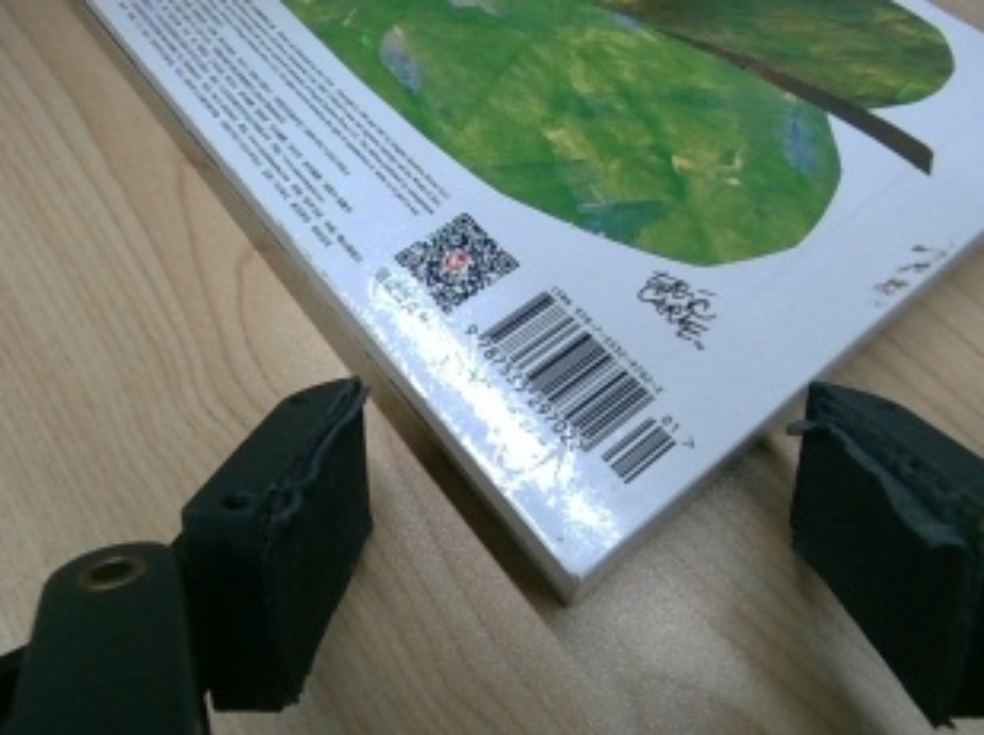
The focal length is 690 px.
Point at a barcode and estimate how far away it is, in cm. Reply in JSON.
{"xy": [549, 351], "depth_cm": 10.4}
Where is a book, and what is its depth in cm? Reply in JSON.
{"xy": [609, 202], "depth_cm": 11.6}
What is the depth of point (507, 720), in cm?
9.4
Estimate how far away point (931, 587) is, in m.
0.066
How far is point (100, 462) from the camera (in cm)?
11.0
